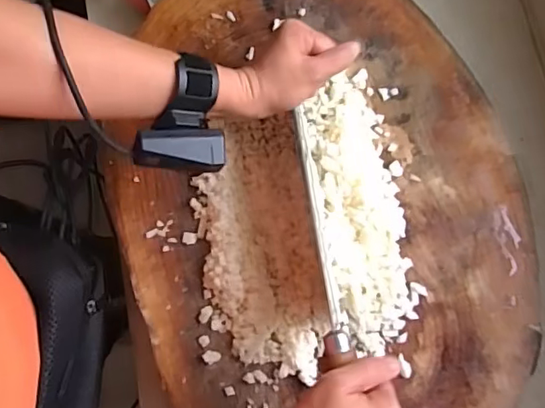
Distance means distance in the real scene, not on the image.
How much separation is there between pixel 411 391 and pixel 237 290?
188 mm

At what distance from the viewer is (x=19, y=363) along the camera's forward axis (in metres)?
0.42

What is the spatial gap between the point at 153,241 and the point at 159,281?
3.8cm

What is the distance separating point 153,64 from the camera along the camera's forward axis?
37.7 centimetres

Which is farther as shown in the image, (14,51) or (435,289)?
(435,289)

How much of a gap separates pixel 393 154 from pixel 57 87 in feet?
1.07

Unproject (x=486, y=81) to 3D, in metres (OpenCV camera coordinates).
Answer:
(0.269, -0.158, 0.665)

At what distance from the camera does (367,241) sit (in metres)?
0.51

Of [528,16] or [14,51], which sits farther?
[528,16]

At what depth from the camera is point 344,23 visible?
0.55m

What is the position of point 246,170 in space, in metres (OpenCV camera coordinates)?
(-0.026, -0.034, 0.513)

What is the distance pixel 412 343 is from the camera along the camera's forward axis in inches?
20.63

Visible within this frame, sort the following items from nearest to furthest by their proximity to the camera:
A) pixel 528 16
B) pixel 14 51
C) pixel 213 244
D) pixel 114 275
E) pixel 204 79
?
pixel 14 51, pixel 204 79, pixel 213 244, pixel 528 16, pixel 114 275

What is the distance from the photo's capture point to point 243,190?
1.675 ft

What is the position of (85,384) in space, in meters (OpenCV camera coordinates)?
(-0.176, 0.166, 0.508)

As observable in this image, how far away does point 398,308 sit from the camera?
0.51 metres

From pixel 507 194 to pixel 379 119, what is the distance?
0.15m

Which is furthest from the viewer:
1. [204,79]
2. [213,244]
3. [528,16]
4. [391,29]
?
[528,16]

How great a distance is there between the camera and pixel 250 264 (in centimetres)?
50.0

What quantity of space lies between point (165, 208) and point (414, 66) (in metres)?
0.29

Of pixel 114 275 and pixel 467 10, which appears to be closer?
pixel 467 10

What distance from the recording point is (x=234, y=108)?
1.388 ft

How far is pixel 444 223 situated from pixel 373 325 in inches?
4.80
